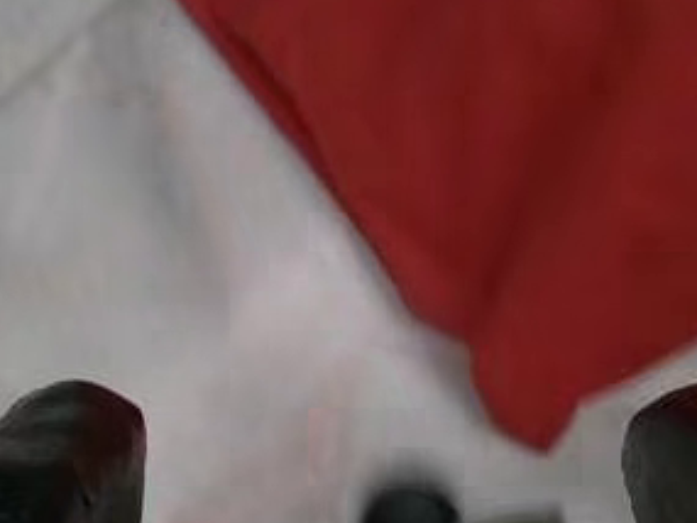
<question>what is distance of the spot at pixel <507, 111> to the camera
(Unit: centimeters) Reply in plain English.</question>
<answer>Seen from the camera, the spot at pixel <507, 111> lies at a depth of 46 centimeters.</answer>
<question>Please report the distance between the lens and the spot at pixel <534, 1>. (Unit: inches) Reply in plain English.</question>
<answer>The spot at pixel <534, 1> sits 17 inches from the camera.</answer>
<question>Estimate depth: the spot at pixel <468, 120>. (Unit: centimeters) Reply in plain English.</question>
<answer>In this image, the depth of the spot at pixel <468, 120> is roughly 49 centimeters.</answer>
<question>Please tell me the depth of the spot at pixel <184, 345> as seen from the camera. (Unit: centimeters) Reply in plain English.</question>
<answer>The z-distance from the camera to the spot at pixel <184, 345> is 61 centimeters.</answer>
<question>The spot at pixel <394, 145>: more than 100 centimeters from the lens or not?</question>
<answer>no</answer>
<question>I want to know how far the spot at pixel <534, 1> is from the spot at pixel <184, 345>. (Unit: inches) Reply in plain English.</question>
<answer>The distance from the spot at pixel <534, 1> to the spot at pixel <184, 345> is 12 inches.</answer>
